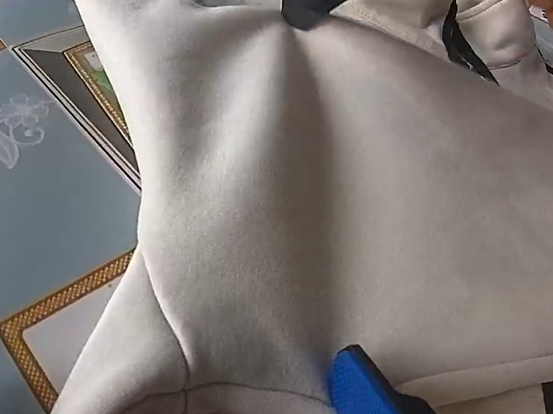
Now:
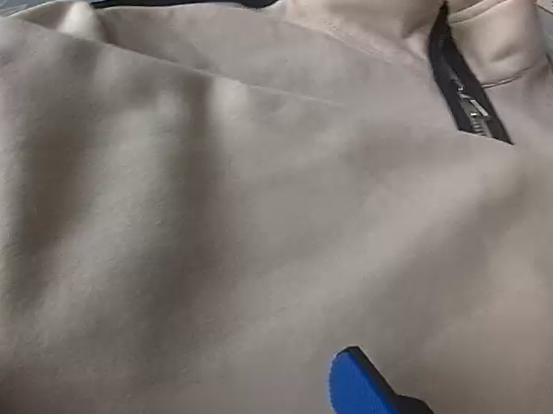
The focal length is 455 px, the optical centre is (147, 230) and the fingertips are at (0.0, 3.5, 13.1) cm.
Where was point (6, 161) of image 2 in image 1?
[159, 69]
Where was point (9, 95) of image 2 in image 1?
[148, 28]
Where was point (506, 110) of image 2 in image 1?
[507, 85]
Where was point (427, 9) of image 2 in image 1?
[441, 4]
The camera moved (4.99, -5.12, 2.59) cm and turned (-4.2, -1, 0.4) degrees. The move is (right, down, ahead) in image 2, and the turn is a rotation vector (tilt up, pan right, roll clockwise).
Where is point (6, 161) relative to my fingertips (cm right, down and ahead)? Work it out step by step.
Match in image 1: (159, 69)
Lens distortion: small
Corrected for the turn = (159, 69) rotated by (4.2, 1, -0.4) degrees = (166, 30)
Shift in x = 166 - 6 = 160 px
Pixels from centre = 166 - 147 = 19 px
Depth = (focal length * move right - pixels from centre * move ahead) / shift = (455 * 4.99 - 19 * 2.59) / 160 = (2270.45 - 49.21) / 160 = 2221.24 / 160 = 13.9 cm
Right of the camera ~ -4.5 cm
Down from the camera ~ -2.2 cm
From the fingertips = (right, down, depth) - fingertips = (-4.5, -2.2, 13.9) - (0.0, 3.5, 13.1) = (-4.5, -5.7, 0.8) cm
Is that point where the fingertips would close? no
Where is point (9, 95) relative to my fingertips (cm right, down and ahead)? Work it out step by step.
Match in image 1: (148, 28)
Lens distortion: significant, but it mostly cancels in the depth
Corrected for the turn = (148, 28) rotated by (4.2, 1, -0.4) degrees = (155, -13)
Shift in x = 155 - 9 = 146 px
Pixels from centre = 155 - 147 = 8 px
Depth = (focal length * move right - pixels from centre * move ahead) / shift = (455 * 4.99 - 8 * 2.59) / 146 = (2270.45 - 20.72) / 146 = 2249.73 / 146 = 15.4 cm
Right of the camera ~ -5.0 cm
Down from the camera ~ -4.9 cm
From the fingertips = (right, down, depth) - fingertips = (-5.0, -4.9, 15.4) - (0.0, 3.5, 13.1) = (-5.0, -8.4, 2.3) cm
Is that point where the fingertips would close? no
